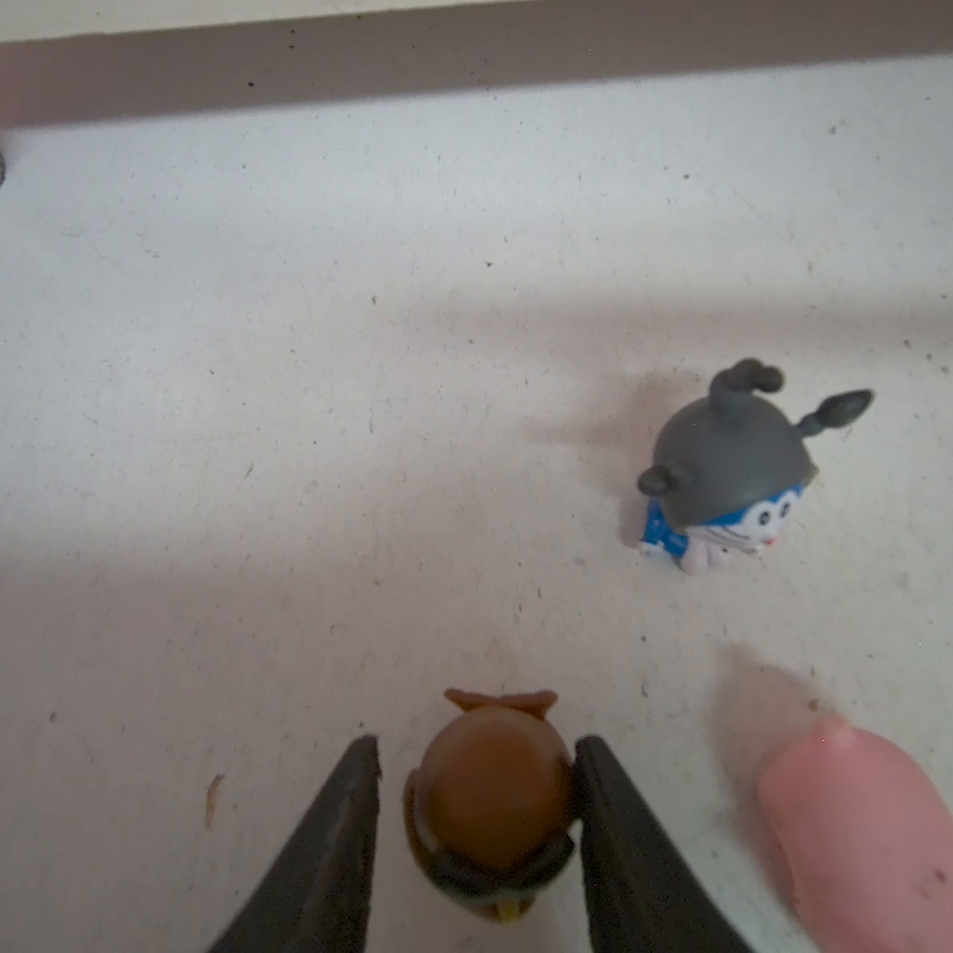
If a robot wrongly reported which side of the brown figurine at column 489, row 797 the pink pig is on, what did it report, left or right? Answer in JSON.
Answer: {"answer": "left"}
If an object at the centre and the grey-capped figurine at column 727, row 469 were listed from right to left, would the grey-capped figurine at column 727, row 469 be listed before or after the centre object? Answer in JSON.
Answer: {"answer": "before"}
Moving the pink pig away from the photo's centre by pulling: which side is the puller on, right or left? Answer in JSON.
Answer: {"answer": "right"}
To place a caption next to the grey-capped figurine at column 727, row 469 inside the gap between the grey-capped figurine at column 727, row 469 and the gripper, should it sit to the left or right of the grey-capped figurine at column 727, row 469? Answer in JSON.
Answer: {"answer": "left"}
